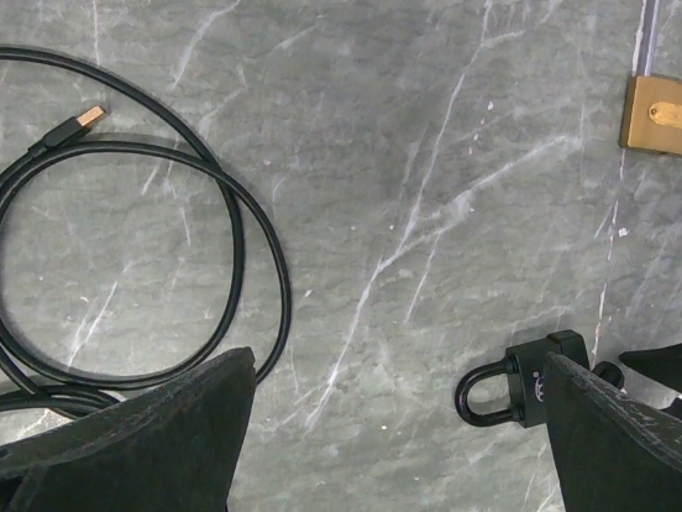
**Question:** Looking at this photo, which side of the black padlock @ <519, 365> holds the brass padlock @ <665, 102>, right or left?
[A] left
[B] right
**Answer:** B

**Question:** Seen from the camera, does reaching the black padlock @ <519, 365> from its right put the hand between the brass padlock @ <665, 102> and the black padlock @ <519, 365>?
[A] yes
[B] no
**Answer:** A

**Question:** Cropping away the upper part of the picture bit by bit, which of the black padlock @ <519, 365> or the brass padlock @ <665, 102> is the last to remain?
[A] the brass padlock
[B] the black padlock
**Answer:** B

